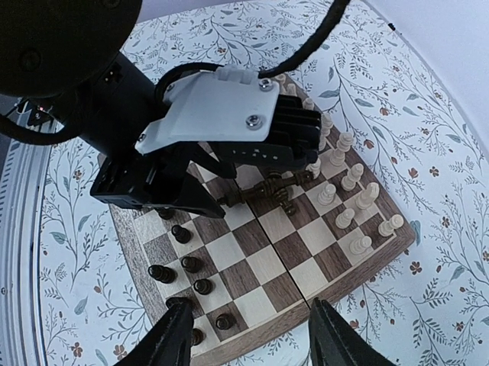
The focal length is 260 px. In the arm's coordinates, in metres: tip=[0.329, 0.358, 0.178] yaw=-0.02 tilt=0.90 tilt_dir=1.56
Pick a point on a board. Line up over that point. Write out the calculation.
Board: pixel (269, 259)
Spot straight below the gripper: (252, 306)
Error right in the picture ≈ 0.017 m
Error up in the picture ≈ 0.045 m
Picture right, in the arm's axes = (cos(yaw), sin(yaw)) = (cos(-0.02), sin(-0.02)) = (1.000, -0.020)
Picture up, in the arm's axes = (-sin(yaw), cos(yaw)) = (0.020, 1.000)
Move = error right × picture right + error up × picture up = 0.017 × (1.000, -0.020) + 0.045 × (0.020, 1.000) = (0.018, 0.045) m
New position = tip + move = (0.329, 0.358) + (0.018, 0.045) = (0.347, 0.403) m
Distance to move = √(0.018² + 0.045²) = 0.048 m
Lined up before moving (within 0.02 m)? 0.048 ≥ 0.02, so no
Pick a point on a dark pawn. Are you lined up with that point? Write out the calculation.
Dark pawn: pixel (182, 235)
Spot straight below the gripper: (252, 306)
Error right in the picture ≈ -0.065 m
Error up in the picture ≈ 0.068 m
Picture right, in the arm's axes = (cos(yaw), sin(yaw)) = (cos(-0.02), sin(-0.02)) = (1.000, -0.020)
Picture up, in the arm's axes = (-sin(yaw), cos(yaw)) = (0.020, 1.000)
Move = error right × picture right + error up × picture up = -0.065 × (1.000, -0.020) + 0.068 × (0.020, 1.000) = (-0.064, 0.069) m
New position = tip + move = (0.329, 0.358) + (-0.064, 0.069) = (0.265, 0.427) m
Distance to move = √((-0.064)² + 0.069²) = 0.094 m
Lined up (within 0.02 m)? 0.094 ≥ 0.02, so no
